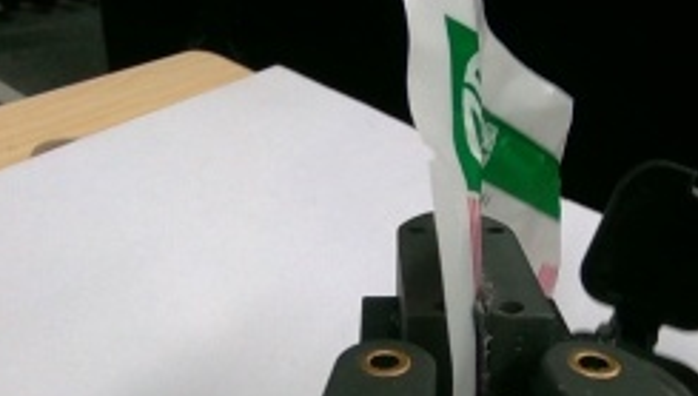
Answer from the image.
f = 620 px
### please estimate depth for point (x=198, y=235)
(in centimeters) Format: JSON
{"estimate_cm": 40.2}

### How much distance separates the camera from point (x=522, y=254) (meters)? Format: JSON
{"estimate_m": 0.097}

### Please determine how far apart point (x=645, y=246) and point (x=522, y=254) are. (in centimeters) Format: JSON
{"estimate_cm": 20.9}

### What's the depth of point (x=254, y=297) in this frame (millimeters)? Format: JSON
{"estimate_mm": 367}

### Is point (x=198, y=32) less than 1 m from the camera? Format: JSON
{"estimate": false}

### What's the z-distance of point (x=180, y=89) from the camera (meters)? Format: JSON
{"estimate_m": 0.608}

